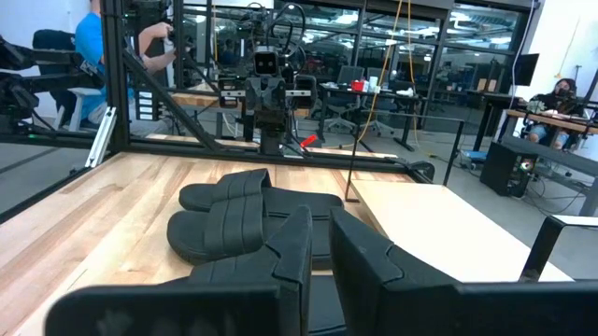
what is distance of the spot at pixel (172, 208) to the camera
The estimated depth of the spot at pixel (172, 208) from the camera is 0.50 m.

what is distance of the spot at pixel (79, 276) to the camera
The estimated depth of the spot at pixel (79, 276) from the camera is 0.33 m.

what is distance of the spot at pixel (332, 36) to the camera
The estimated depth of the spot at pixel (332, 36) from the camera is 4.66 m.

